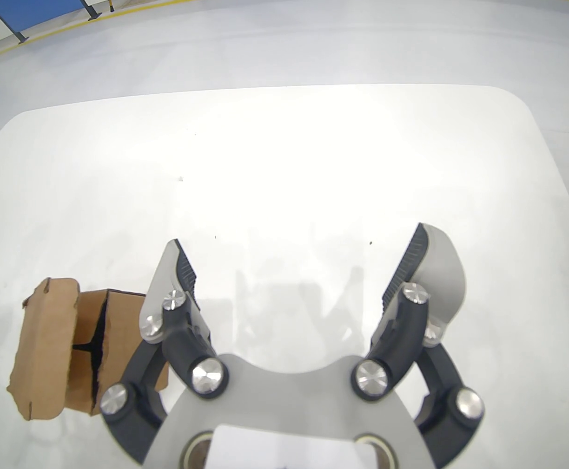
[request] Please identify which of the carton located at x=109, y=335 and the point at x=142, y=146 is nearest the camera.
[reply] carton located at x=109, y=335
[request] How far is the point at x=142, y=146 located from the carton located at x=109, y=335 in cm? Just the number.
[reply] 29
[request] I want to know how far the point at x=402, y=325 is from the camera. [cm] Just the number.
[reply] 7
[request] How far is the point at x=122, y=272 from me, looking through this camera in cm? Just the number.
[reply] 26
[request] I want to know how far the point at x=368, y=60 is from the point at x=402, y=325. [cm] Just the number.
[reply] 185
[request] If you stretched a string from the point at x=144, y=322 straight to the point at x=333, y=176, how long would it be in cm? Just the number.
[reply] 25
[request] is the point at x=144, y=322 behind the point at x=357, y=252 depth-wise
[reply] no
[request] Compute the depth of the point at x=368, y=60 in camera coordinates. [cm] Just the number.
[reply] 139
